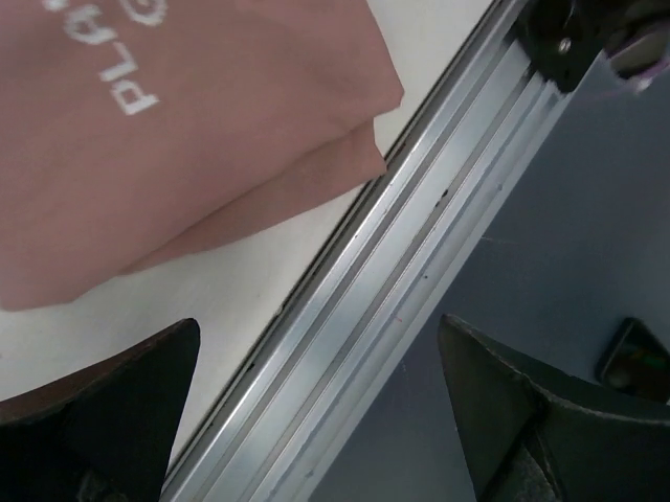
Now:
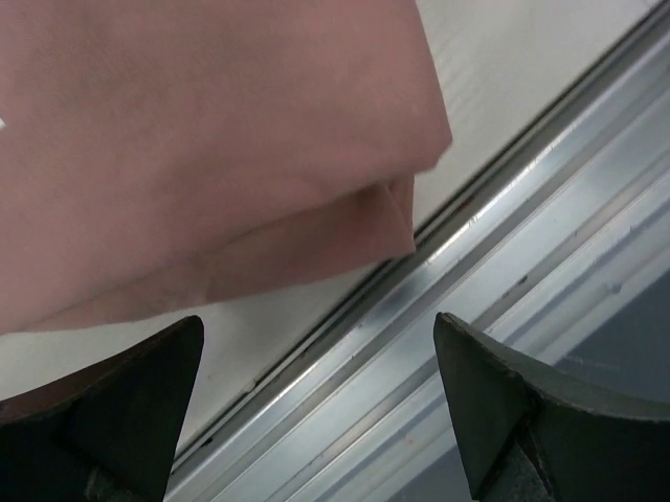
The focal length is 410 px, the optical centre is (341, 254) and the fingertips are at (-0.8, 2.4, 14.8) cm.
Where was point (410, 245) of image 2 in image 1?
[383, 166]
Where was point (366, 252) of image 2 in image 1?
[358, 174]
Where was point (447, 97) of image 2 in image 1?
[394, 65]
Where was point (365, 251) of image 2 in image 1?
[358, 173]
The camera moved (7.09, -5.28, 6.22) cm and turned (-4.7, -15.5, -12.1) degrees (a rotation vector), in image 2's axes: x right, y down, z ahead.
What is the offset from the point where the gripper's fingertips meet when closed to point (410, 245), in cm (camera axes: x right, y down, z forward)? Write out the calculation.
Match in image 1: (383, 166)
Lens distortion: small
Corrected for the turn = (383, 166) rotated by (4.7, 15.5, 12.1) degrees = (526, 146)
Parallax in x = 526 - 410 = 116 px
Pixels from centre = 526 - 341 = 185 px
Depth = (focal length * move right - pixels from centre * move ahead) / parallax = (410 * 7.09 - 185 * 6.22) / 116 = (2906.9 - 1150.7) / 116 = 1756.2 / 116 = 15.1 cm
Right of the camera = (x - centre x) * depth / focal length = (410 - 341) * 15.1 / 410 = 2.5 cm
Down from the camera = (y - centre y) * depth / focal length = (245 - 254) * 15.1 / 410 = -0.3 cm
Offset = (right, down, depth) - fingertips = (2.5, -0.3, 15.1) - (-0.8, 2.4, 14.8) = (3.3, -2.7, 0.3) cm
Would the fingertips close on that exact spot? no
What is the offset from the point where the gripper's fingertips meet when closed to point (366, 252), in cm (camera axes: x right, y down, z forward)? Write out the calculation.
Match in image 1: (358, 174)
Lens distortion: small
Corrected for the turn = (358, 174) rotated by (4.7, 15.5, 12.1) degrees = (496, 151)
Parallax in x = 496 - 366 = 130 px
Pixels from centre = 496 - 341 = 155 px
Depth = (focal length * move right - pixels from centre * move ahead) / parallax = (410 * 7.09 - 155 * 6.22) / 130 = (2906.9 - 964.1) / 130 = 1942.8 / 130 = 14.9 cm
Right of the camera = (x - centre x) * depth / focal length = (366 - 341) * 14.9 / 410 = 0.9 cm
Down from the camera = (y - centre y) * depth / focal length = (252 - 254) * 14.9 / 410 = -0.1 cm
Offset = (right, down, depth) - fingertips = (0.9, -0.1, 14.9) - (-0.8, 2.4, 14.8) = (1.7, -2.5, 0.1) cm
Would the fingertips close on that exact spot? no
